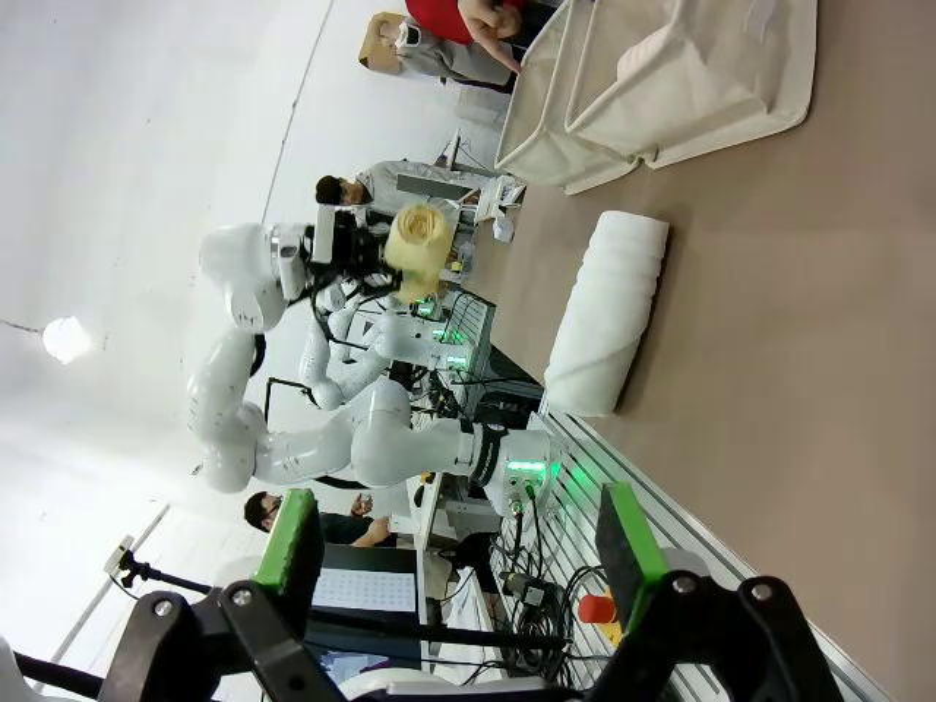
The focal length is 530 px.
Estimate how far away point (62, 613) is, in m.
2.303
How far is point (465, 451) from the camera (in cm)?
103.8
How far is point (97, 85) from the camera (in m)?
4.050
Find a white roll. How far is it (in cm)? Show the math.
Position in the image: (609, 303)
Endpoints: (574, 413), (639, 217)
Size in the image = √((639 − 574)² + (413 − 217)²) = 206 px
Physical size ≈ 20.9 cm
Distance = focal length × physical size ÷ size in the image = 530 × 20.9 ÷ 206 = 53.8 cm
